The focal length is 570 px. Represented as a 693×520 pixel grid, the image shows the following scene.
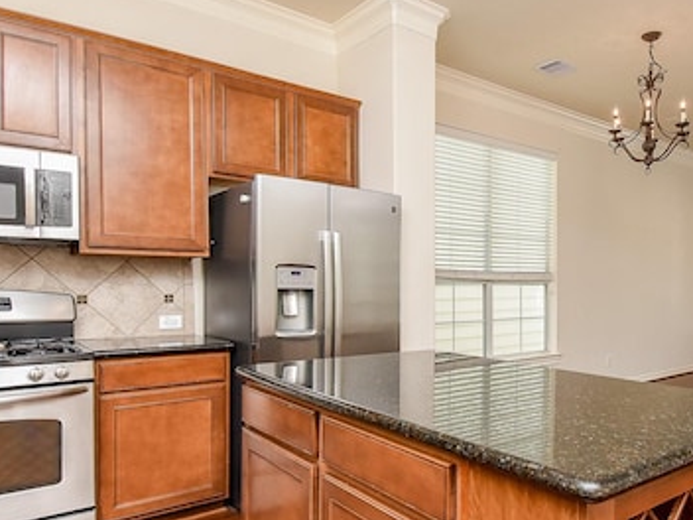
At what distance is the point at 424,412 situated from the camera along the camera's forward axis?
4.32 feet

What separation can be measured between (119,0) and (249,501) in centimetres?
281

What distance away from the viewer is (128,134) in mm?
3170

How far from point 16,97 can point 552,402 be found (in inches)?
109

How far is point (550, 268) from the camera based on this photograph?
17.5 feet

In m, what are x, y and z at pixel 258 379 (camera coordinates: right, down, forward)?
(-0.28, 0.41, 1.99)

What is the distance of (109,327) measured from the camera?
11.2ft

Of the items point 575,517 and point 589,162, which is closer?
point 575,517

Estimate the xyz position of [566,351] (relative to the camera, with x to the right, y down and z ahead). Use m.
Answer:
(2.24, 0.93, 5.40)

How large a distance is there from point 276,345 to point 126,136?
1291mm

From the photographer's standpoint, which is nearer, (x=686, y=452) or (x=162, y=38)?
(x=686, y=452)

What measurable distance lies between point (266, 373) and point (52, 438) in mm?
1235

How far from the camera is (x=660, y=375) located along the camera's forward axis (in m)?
6.40

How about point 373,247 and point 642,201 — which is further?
point 642,201

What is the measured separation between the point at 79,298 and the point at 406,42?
7.82 ft

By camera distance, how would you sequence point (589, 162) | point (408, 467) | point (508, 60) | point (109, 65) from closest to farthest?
point (408, 467) < point (109, 65) < point (508, 60) < point (589, 162)

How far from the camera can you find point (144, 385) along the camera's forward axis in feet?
9.60

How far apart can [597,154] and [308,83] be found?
3.45 meters

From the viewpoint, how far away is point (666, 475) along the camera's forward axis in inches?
39.2

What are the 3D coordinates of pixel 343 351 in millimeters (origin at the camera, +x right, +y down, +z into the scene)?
(4, 515, 3170)

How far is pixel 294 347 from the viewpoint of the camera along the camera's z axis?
3.05 metres

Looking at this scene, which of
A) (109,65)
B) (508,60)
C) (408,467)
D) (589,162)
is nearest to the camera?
(408,467)

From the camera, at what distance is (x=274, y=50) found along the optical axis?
12.9 feet
